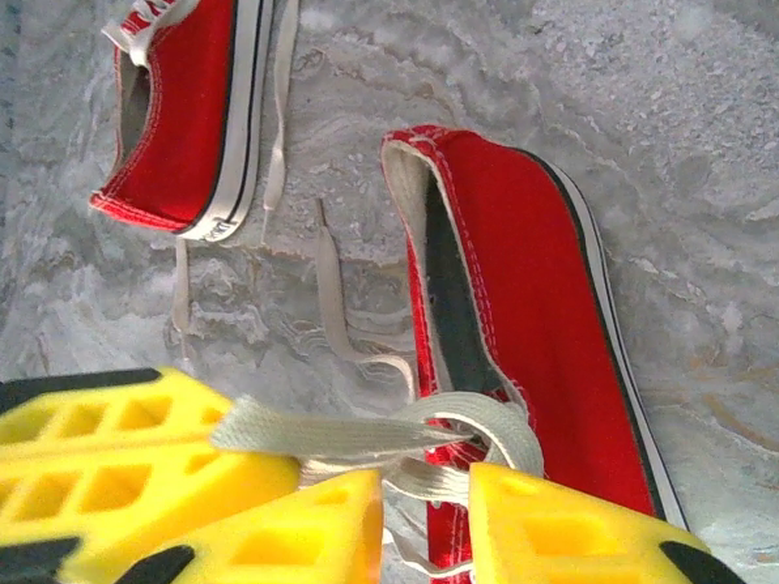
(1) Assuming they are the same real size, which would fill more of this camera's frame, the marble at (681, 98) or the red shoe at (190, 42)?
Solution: the marble
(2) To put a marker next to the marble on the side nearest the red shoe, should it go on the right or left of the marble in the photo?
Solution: left
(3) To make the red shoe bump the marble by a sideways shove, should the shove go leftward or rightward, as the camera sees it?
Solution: rightward
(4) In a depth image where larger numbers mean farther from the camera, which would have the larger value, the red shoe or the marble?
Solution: the red shoe
